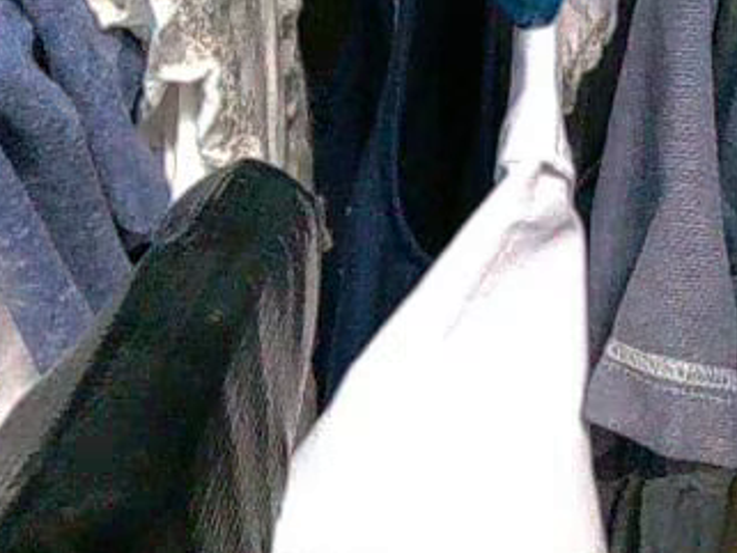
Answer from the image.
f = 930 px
From the viewpoint of this photo, pixel <425, 503> is 0.21 m away.
From the viewpoint of this photo, pixel <171, 30> is 0.25 m away.
Pixel <689, 434> lies at roughly 0.20 m from the camera.
The photo places pixel <290, 205> at a depth of 0.09 m.
The distance between the lens and pixel <138, 175> is 0.27 m.
The camera is separated from pixel <210, 453> by 0.07 m.
In this image, the depth of pixel <634, 457> is roughly 0.23 m.
